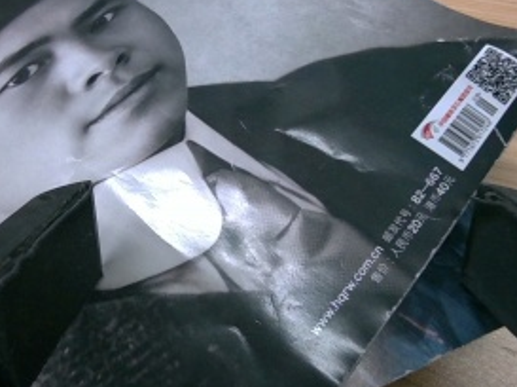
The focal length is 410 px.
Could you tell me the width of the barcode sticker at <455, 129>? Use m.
0.014 m
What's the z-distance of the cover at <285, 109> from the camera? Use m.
0.112 m
